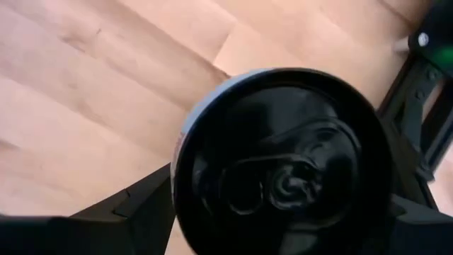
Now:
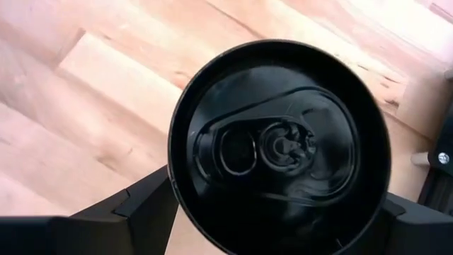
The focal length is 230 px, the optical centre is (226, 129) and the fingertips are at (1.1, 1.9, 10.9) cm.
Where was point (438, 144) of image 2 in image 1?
[422, 25]
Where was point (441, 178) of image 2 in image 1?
[415, 63]
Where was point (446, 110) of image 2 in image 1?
out of view
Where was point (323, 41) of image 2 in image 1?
out of view
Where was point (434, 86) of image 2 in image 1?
out of view
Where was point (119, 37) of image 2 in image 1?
out of view
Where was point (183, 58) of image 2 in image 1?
out of view
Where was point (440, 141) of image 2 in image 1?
[424, 22]
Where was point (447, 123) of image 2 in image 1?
[437, 6]
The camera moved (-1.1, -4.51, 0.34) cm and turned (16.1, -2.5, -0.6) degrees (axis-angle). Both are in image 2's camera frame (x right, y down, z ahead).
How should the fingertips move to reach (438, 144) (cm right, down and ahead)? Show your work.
In image 1: (422, 25)
Lens distortion: small
With the camera's turn undone = (422, 25) rotated by (-16.1, 2.5, 0.6) degrees = (424, 95)
Parallax in y = 95 − 144 = -49 px
Pixels from centre = 95 − 129 = -34 px
Depth = (focal length × move down − pixels from centre × move ahead) ÷ parallax = (230 × (-4.51) − (-34) × 0.34) ÷ (-49) = (-1037.3 − (-11.56)) ÷ (-49) = -1025.74 ÷ (-49) = 20.9 cm
Right of the camera ≈ 19.6 cm
Down from the camera ≈ 1.5 cm
Offset = (right, down, depth) − fingertips = (19.6, 1.5, 20.9) − (1.1, 1.9, 10.9) = (18.5, -0.4, 10.0) cm
Between the fingers? no
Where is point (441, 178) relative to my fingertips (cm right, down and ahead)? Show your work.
In image 1: (415, 63)
Lens distortion: small
With the camera's turn undone = (415, 63) rotated by (-16.1, 2.5, 0.6) degrees = (425, 130)
Parallax in y = 130 − 178 = -48 px
Pixels from centre = 130 − 129 = 1 px
Depth = (focal length × move down − pixels from centre × move ahead) ÷ parallax = (230 × (-4.51) − 1 × 0.34) ÷ (-48) = (-1037.3 − 0.34) ÷ (-48) = -1037.64 ÷ (-48) = 21.6 cm
Right of the camera ≈ 20.5 cm
Down from the camera ≈ 4.7 cm
Offset = (right, down, depth) − fingertips = (20.5, 4.7, 21.6) − (1.1, 1.9, 10.9) = (19.4, 2.8, 10.7) cm
Between the fingers? no
